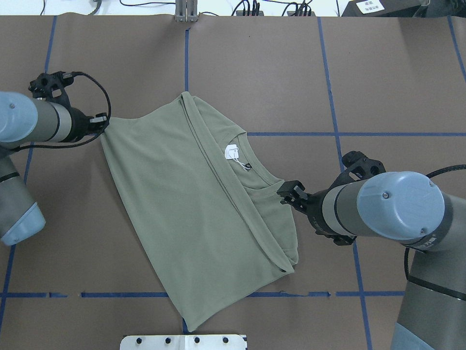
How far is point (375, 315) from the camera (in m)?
0.74
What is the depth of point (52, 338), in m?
0.72
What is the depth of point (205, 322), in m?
0.72
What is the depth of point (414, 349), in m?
0.40
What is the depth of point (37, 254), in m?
0.79
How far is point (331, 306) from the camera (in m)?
0.76
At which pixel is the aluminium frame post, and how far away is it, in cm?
(186, 10), 99.1 cm
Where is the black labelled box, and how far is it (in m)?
(364, 8), 1.098 m
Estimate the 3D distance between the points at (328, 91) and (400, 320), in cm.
67.3
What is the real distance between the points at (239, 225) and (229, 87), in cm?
39.3
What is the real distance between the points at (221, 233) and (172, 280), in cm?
15.5
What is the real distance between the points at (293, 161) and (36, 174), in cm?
65.6
